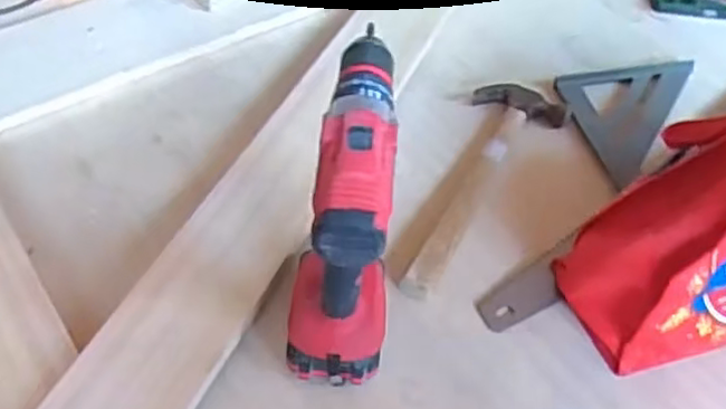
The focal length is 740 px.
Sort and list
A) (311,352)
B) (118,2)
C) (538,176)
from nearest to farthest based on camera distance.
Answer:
(311,352) → (538,176) → (118,2)

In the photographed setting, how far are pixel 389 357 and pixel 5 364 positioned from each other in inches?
12.33

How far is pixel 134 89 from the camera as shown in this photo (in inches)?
32.50

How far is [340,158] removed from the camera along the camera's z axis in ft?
1.590

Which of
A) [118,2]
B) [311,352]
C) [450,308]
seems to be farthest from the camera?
[118,2]

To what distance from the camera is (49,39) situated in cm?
87.3

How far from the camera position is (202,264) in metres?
0.649

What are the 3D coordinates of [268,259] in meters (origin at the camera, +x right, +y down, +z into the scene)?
(-0.083, 0.049, 0.656)

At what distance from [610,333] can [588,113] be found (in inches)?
11.77

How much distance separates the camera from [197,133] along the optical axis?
2.604 feet

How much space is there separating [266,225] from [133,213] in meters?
0.142

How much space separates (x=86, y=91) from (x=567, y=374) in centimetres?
58.7

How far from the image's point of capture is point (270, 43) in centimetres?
88.6

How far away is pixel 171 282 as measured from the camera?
63.3 cm

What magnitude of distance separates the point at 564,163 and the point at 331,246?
36.9 centimetres

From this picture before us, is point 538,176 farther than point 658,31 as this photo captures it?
No

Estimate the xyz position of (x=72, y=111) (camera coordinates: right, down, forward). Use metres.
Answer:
(-0.312, -0.100, 0.796)

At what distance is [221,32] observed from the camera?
35.12 inches

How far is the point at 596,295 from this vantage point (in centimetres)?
61.7

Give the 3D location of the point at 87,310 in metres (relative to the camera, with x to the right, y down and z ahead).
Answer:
(-0.239, 0.092, 0.645)

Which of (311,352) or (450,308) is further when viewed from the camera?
(450,308)

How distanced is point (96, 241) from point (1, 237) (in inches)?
3.20

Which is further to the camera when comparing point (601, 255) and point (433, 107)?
point (433, 107)
